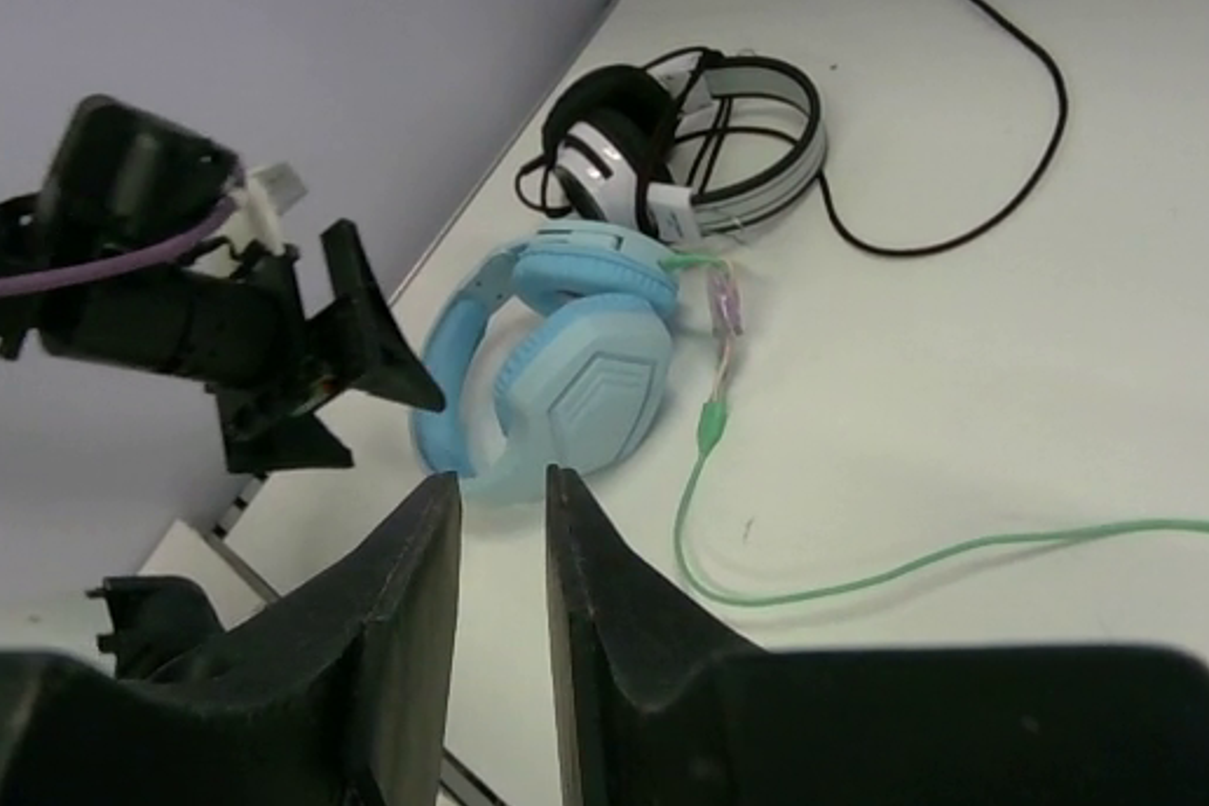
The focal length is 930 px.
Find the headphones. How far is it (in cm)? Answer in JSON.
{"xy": [579, 390], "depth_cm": 50.4}
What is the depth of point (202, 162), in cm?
40.9
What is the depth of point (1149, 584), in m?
0.37
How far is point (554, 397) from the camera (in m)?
0.50
